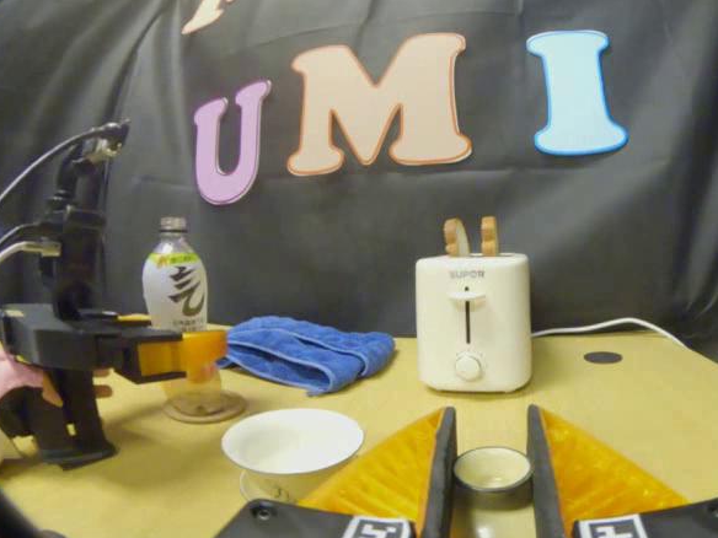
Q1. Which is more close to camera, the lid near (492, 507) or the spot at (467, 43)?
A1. lid near (492, 507)

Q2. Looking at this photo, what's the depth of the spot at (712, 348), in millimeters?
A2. 526

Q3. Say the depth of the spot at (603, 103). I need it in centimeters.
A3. 58.2

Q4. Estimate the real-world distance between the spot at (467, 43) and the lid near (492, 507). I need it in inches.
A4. 34.2

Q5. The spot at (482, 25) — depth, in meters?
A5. 0.661

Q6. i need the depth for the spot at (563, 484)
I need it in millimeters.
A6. 81

